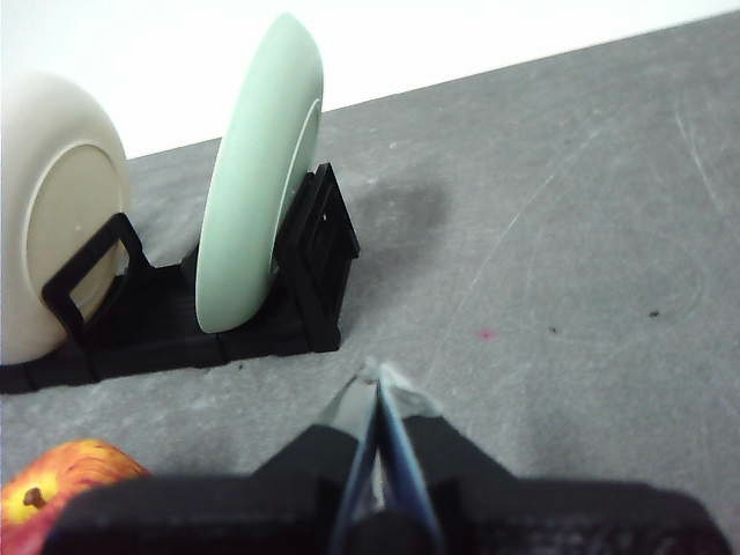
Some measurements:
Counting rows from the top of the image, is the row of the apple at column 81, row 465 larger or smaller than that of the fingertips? The row number is larger for the apple at column 81, row 465.
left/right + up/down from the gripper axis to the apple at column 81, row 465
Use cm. In the gripper's own frame, pointing the fingers straight at the apple at column 81, row 465 calls for a shift of 12 cm to the left and 8 cm down.
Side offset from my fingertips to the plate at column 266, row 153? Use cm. With respect to the gripper tips, the lateral displacement of the plate at column 266, row 153 is 5 cm to the left.
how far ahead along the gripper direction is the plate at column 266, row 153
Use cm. The approach depth from the fingertips to the plate at column 266, row 153 is about 14 cm.
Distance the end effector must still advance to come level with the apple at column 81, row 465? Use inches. Ignoring sideways offset, the apple at column 81, row 465 is ahead of the fingertips along the gripper's axis by 2 in.
